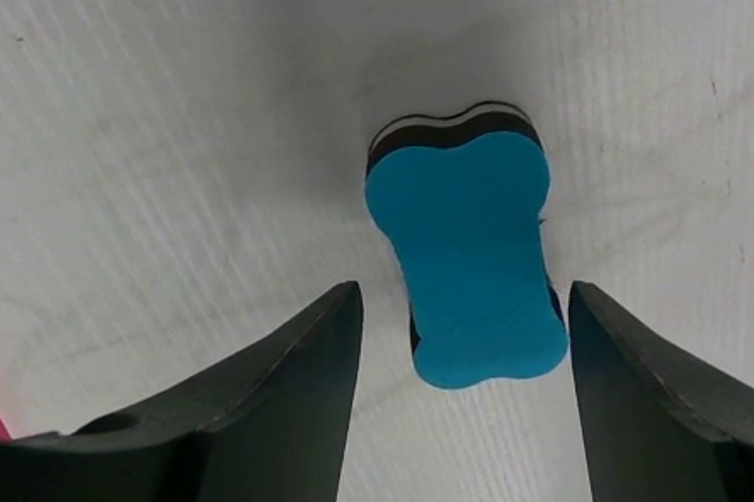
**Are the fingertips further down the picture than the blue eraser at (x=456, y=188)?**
yes

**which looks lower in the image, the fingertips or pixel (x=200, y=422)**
pixel (x=200, y=422)

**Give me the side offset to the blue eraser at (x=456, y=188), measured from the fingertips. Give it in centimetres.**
left by 0.1 cm

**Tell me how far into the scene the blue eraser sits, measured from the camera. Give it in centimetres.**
14.4 cm

